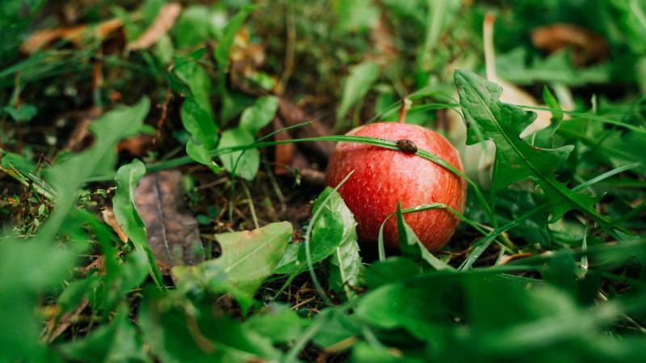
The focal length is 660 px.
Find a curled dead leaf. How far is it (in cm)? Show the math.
Location: (168, 221)
Edge pixels: (152, 174), (183, 263)
Span in the image = √((183 - 152)² + (263 - 174)²) = 94 px
Actual span ≈ 5.1 cm
Depth = focal length × actual span / span in the image = 660 × 5.1 / 94 = 35.8 cm
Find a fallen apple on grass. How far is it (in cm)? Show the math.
Location: (398, 183)
Edge pixels: (335, 149), (461, 212)
Span in the image = √((461 - 335)² + (212 - 149)²) = 141 px
Actual span ≈ 6.8 cm
Depth = focal length × actual span / span in the image = 660 × 6.8 / 141 = 31.8 cm
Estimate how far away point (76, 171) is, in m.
0.256
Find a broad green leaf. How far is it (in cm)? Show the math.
Location: (514, 146)
Edge pixels: (455, 75), (601, 222)
Span in the image = √((601 - 455)² + (222 - 75)²) = 207 px
Actual span ≈ 10.0 cm
Depth = focal length × actual span / span in the image = 660 × 10.0 / 207 = 31.9 cm
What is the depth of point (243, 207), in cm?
37.6
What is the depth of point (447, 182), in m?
0.319
